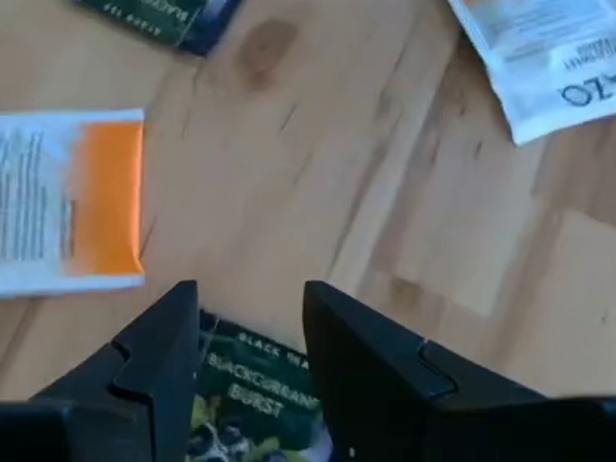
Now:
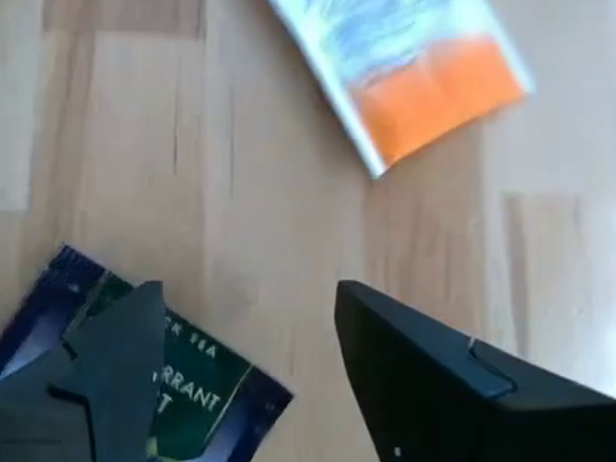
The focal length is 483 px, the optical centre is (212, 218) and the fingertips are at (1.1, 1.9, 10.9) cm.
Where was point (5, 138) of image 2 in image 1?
[487, 260]
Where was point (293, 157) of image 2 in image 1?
out of view
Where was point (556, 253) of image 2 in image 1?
out of view
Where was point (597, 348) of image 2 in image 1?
out of view
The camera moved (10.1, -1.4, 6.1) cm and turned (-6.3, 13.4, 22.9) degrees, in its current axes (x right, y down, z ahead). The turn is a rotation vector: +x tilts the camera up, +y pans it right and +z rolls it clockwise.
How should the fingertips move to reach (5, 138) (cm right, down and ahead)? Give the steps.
In image 1: (487, 260)
Lens distortion: small
With the camera's turn undone = (487, 260) rotated by (6.3, -13.4, -22.9) degrees = (342, 127)
Parallax in x = 342 - 5 = 337 px
Pixels from centre = 342 - 212 = 130 px
Depth = (focal length * move right - pixels from centre * move ahead) / parallax = (483 * 10.1 - 130 * 6.1) / 337 = (4878.3 - 793) / 337 = 4085.3 / 337 = 12.1 cm
Right of the camera = (x - centre x) * depth / focal length = (5 - 212) * 12.1 / 483 = -5.2 cm
Down from the camera = (y - centre y) * depth / focal length = (138 - 218) * 12.1 / 483 = -2.0 cm
From the fingertips = (right, down, depth) - fingertips = (-5.2, -2.0, 12.1) - (1.1, 1.9, 10.9) = (-6.3, -3.9, 1.2) cm
Between the fingers? no
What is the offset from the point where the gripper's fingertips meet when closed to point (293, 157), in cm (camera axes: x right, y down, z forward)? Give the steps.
In image 1: out of view, so can't triangulate
Depth by eye ~ 13.0 cm
Right of the camera = (x - centre x) * depth / focal length = (293 - 212) * 13.0 / 483 = 2.2 cm
Down from the camera = (y - centre y) * depth / focal length = (157 - 218) * 13.0 / 483 = -1.6 cm
From the fingertips = (right, down, depth) - fingertips = (2.2, -1.6, 13.0) - (1.1, 1.9, 10.9) = (1.1, -3.5, 2.1) cm
Between the fingers? no
